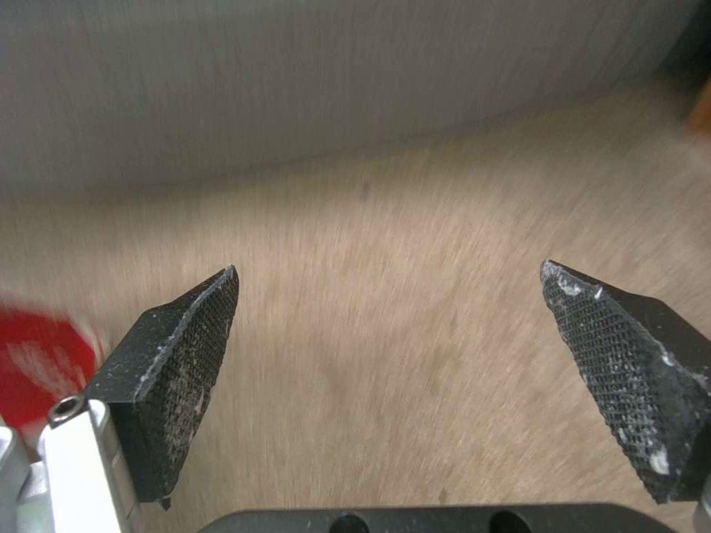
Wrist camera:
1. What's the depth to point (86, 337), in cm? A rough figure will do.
About 35 centimetres from the camera.
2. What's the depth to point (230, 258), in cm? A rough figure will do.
About 42 centimetres from the camera.
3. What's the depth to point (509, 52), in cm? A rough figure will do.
About 46 centimetres from the camera.
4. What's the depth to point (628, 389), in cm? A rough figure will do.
About 9 centimetres from the camera.
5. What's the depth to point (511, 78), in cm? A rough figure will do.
About 48 centimetres from the camera.
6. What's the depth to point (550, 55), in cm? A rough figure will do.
About 48 centimetres from the camera.
